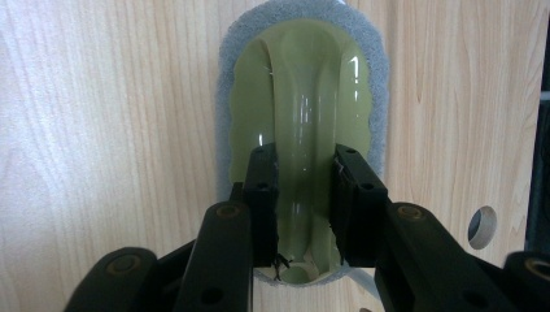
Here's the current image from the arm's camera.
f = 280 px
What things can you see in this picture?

I can see a scrubber with a green plastic handle, a black gripper and a light wood-grain surface with a round hole in it.

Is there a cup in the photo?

No, there is no cup in view.

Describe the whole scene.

A black two-fingered gripper reaches in from the bottom of the view, with its fingers on either side of a shiny green handle. The handle sits on a grey, rough-looking pad over a pale wood-grain surface. There is a round hole in the surface on the right, and a dark area beyond its edge.

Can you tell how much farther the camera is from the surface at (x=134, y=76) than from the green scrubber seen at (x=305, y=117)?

65 millimeters

